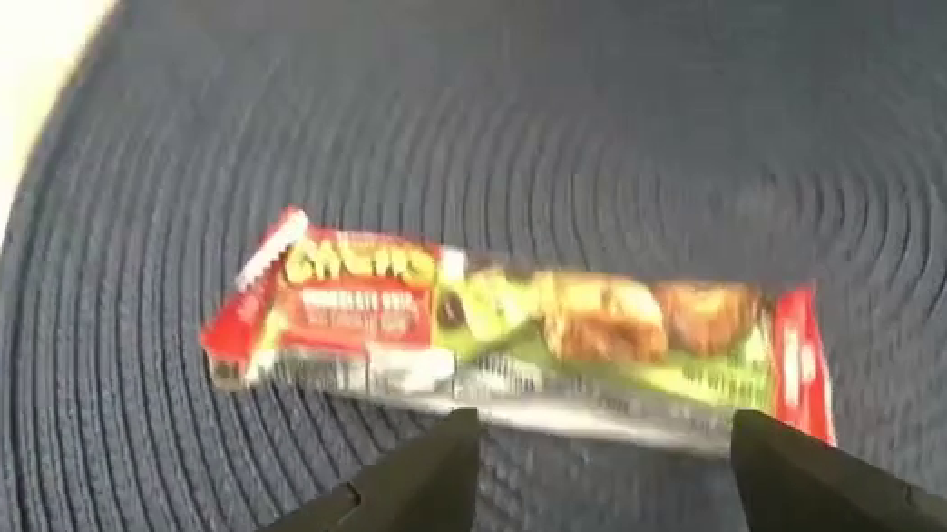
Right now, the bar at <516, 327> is 0.029 meters from the gripper tips.
